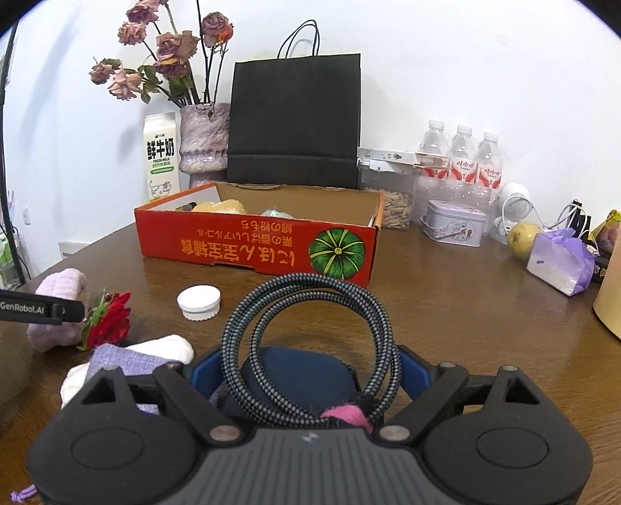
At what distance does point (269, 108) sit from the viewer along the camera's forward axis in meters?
0.463

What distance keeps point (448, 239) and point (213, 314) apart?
0.409m

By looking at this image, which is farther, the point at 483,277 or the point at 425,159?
the point at 425,159

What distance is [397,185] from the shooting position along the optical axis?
49.1 centimetres

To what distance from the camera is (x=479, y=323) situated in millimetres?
256

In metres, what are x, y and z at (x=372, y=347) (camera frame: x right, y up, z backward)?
(0.049, -0.055, -0.227)

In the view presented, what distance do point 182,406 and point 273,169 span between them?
1.659 ft

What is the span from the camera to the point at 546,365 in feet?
0.631

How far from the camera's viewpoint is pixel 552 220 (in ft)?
1.664

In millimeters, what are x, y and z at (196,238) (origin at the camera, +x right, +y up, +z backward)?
(-140, 51, -331)

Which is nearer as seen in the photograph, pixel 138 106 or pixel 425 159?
pixel 425 159

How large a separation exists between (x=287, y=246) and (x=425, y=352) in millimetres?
176

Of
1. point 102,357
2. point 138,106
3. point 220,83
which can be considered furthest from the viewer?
point 138,106

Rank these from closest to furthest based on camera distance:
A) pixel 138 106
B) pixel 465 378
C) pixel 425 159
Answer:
pixel 465 378, pixel 425 159, pixel 138 106

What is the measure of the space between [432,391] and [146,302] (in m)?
0.287

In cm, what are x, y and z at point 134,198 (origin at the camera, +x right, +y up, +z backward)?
(-53.7, 24.6, -73.0)

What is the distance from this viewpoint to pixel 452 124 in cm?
49.1

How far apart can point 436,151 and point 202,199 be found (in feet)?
1.517

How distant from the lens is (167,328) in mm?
234

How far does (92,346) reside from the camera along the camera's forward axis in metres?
0.165

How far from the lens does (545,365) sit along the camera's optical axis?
19.3 cm

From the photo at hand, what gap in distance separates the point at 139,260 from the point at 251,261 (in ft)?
0.597

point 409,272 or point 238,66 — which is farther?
point 238,66
